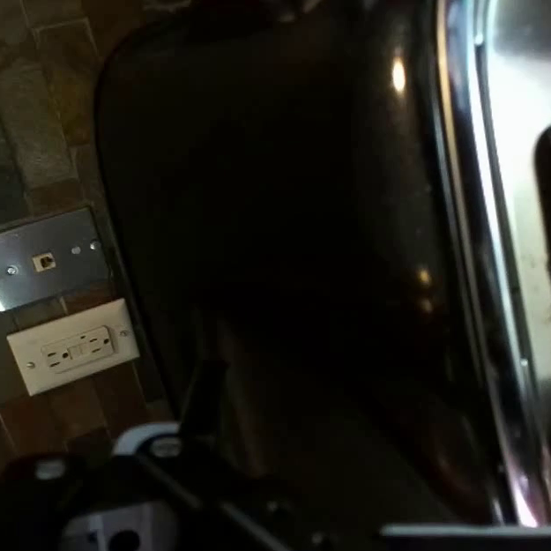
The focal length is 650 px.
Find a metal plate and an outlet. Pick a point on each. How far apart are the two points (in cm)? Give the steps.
Metal plate: at (55, 243), depth ≈ 62.2 cm
Outlet: at (79, 345), depth ≈ 67.3 cm
Difference across the image ≈ 10.0 cm
Depth difference = 67.3 − 62.2 = 5.1 cm
Distance = √(difference across the image² + depth difference²) = √(10.0² + 5.1²) = 11.2 cm
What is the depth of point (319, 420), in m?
0.18
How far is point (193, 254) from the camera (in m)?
0.20
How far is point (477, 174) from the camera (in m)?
0.13
